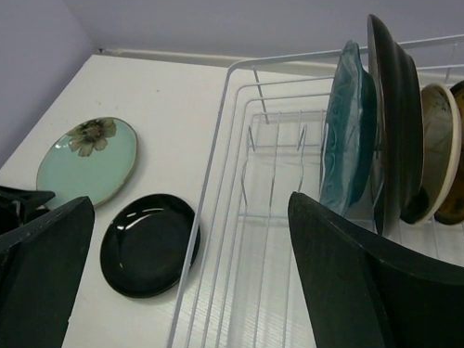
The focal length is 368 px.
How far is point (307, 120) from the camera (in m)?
0.553
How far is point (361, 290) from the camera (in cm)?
8.1
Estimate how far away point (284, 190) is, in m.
0.496
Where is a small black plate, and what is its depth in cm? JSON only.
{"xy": [147, 245], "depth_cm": 51.0}
